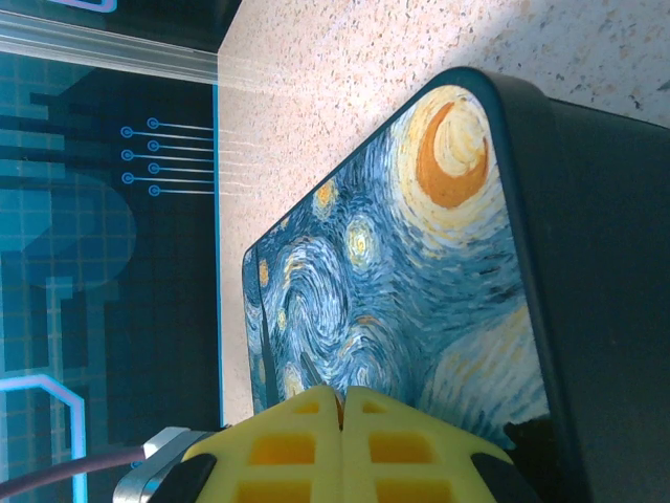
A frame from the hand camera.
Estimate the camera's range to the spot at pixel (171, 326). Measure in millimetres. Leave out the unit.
688
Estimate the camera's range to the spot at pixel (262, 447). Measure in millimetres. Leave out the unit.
71
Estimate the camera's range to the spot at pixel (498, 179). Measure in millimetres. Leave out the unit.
67
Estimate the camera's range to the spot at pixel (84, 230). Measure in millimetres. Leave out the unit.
627
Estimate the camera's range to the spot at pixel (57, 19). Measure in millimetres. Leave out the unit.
571
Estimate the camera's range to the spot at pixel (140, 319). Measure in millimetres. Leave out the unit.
666
